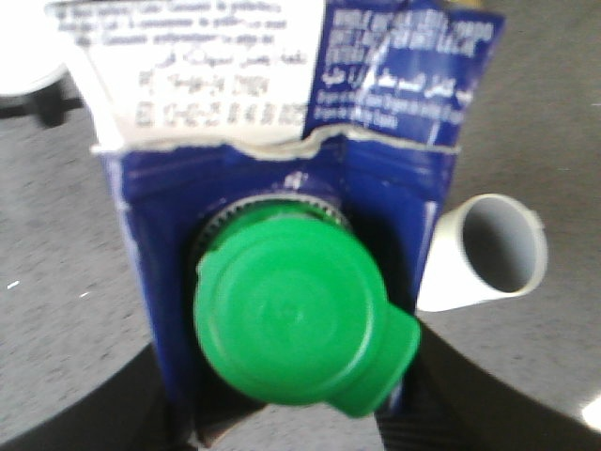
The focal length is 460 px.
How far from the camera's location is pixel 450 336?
0.42 metres

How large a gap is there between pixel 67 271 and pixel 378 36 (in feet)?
1.11

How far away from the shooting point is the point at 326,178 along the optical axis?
8.4cm

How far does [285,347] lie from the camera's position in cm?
6.8

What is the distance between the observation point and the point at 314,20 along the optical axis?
70mm

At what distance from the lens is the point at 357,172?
0.08 meters

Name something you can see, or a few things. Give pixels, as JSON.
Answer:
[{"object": "cup", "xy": [484, 255]}]

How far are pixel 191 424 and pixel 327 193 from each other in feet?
0.17

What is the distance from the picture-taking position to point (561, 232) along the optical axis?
508 millimetres

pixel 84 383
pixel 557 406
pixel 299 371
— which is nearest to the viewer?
pixel 299 371

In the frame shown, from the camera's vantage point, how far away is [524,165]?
1.748 ft

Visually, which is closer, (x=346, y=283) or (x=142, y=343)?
(x=346, y=283)

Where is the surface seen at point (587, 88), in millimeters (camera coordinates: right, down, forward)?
(376, -152, 609)

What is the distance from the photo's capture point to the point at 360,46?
74 mm

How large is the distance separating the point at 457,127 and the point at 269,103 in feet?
0.10

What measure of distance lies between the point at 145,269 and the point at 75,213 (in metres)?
0.33

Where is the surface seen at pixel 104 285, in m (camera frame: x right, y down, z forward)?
(-0.149, 0.061, 0.352)

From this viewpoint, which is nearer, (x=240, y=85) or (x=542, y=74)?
(x=240, y=85)
